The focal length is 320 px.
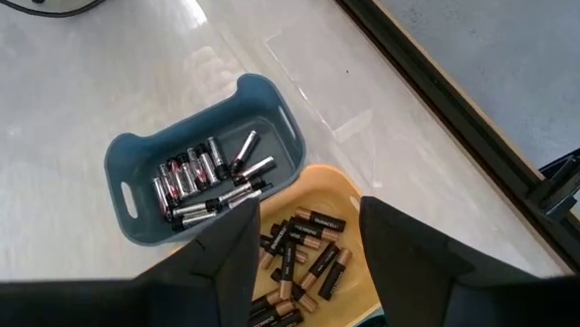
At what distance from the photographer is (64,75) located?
37.6 cm

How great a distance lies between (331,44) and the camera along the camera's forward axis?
0.35 m

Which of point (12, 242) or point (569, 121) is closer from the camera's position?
point (12, 242)

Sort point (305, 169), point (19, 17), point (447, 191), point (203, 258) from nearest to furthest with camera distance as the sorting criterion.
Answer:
point (203, 258), point (305, 169), point (447, 191), point (19, 17)

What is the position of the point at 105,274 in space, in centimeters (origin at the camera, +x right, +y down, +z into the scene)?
(-17.0, 10.2, 28.9)

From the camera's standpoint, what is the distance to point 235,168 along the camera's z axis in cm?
29.9

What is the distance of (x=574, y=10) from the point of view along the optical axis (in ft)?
4.33

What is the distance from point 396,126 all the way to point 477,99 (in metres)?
1.11

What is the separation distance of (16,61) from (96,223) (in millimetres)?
261

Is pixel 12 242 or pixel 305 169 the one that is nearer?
pixel 305 169

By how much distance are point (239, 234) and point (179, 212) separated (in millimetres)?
231

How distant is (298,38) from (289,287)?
25.7cm

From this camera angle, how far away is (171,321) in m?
0.04

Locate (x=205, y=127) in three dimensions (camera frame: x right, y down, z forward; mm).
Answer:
(-81, -35, 306)

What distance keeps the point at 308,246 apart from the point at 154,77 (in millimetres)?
255

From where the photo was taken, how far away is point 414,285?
72mm

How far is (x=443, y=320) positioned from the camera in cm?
6.2

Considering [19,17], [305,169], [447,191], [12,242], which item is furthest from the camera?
[19,17]

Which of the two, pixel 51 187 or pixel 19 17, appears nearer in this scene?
pixel 51 187

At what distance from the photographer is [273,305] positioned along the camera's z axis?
0.26m

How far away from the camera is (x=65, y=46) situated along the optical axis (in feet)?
1.29

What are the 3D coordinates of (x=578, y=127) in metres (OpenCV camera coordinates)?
(1.014, -0.128, 1.155)

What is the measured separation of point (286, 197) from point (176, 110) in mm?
164
